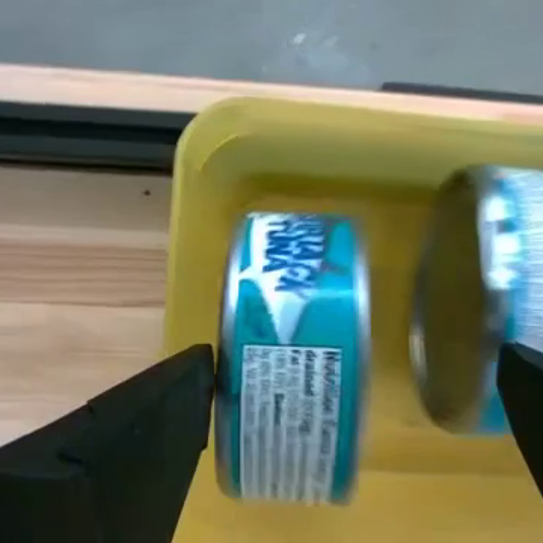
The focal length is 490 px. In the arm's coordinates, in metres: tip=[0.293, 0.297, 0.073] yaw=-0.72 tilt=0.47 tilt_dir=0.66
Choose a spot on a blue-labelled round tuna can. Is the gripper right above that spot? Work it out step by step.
Blue-labelled round tuna can: pixel (287, 359)
Spot straight below the gripper: (359, 361)
Gap right in the image ≈ -0.016 m
Gap up in the image ≈ 0.000 m
Image right, in the arm's axes = (cos(yaw), sin(yaw)) = (cos(-0.72), sin(-0.72)) = (0.752, -0.659)
Image up, in the arm's axes = (-sin(yaw), cos(yaw)) = (0.659, 0.752)
Move = gap right × image right + gap up × image up = -0.016 × (0.752, -0.659) + 0.000 × (0.659, 0.752) = (-0.012, 0.011) m
Target = tip + move = (0.293, 0.297) + (-0.012, 0.011) = (0.281, 0.308) m
Length of the move = √((-0.012)² + 0.011²) = 0.016 m
Lined up (within 0.02 m)? 0.016 < 0.02, so yes
